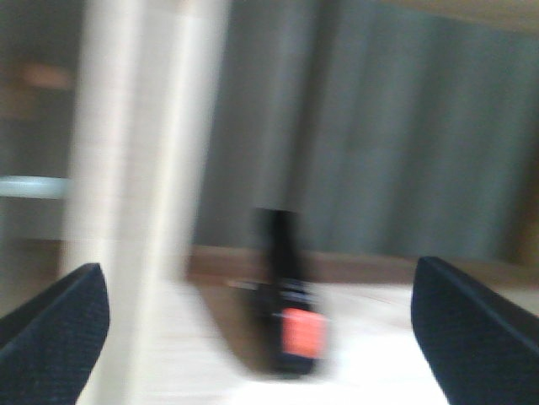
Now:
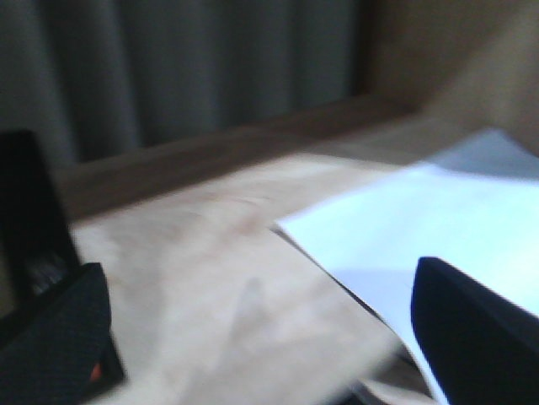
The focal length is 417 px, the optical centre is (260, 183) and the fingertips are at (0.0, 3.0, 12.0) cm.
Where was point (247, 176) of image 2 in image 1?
[397, 290]
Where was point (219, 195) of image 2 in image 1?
[374, 295]
